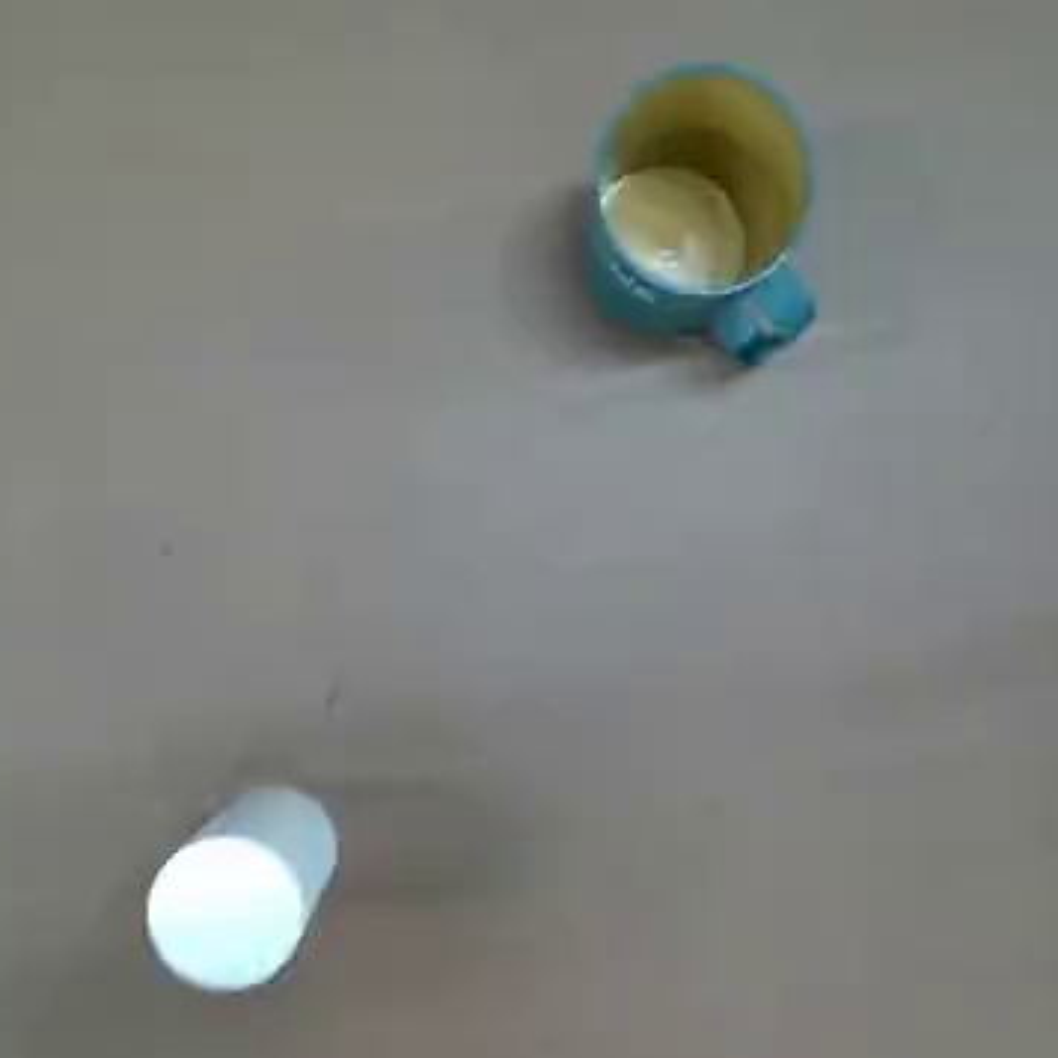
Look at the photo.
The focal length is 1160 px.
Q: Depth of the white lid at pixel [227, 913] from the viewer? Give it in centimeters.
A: Approx. 42.4 cm.
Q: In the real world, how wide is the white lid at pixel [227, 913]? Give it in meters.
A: Approx. 0.057 m.
